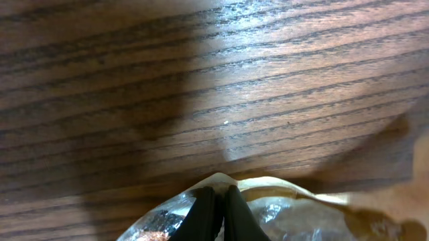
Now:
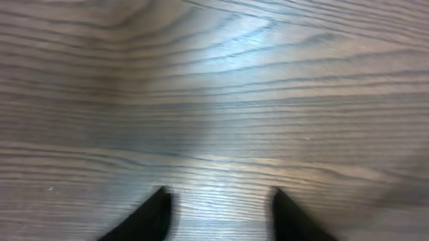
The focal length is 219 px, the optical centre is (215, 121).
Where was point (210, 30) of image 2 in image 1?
out of view
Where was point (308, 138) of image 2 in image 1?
[228, 123]
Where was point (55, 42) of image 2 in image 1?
out of view
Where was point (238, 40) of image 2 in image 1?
out of view
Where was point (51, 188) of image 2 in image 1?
out of view
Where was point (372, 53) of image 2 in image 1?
out of view
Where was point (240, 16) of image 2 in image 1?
out of view
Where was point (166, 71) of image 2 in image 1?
out of view
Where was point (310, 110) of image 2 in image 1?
[210, 51]
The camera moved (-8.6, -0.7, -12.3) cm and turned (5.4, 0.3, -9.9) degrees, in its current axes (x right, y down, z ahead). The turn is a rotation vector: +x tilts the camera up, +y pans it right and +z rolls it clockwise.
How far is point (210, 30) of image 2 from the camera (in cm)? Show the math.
In image 1: out of view, so can't triangulate
Estimated depth ≈ 16.9 cm
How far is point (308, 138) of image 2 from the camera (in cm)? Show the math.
In image 1: (228, 123)
Lens distortion: small
Without the rotation = (228, 123) rotated by (-5.4, -0.3, 9.9) degrees = (225, 146)
Disparity in x = 225 - 308 = -83 px
Pixels from centre = 225 - 215 = 10 px
Depth = (focal length * move right - pixels from centre * move ahead) / disparity = (219 * (-8.6) - 10 * (-12.3)) / (-83) = (-1883.4 - (-123)) / (-83) = -1760.4 / (-83) = 21.2 cm
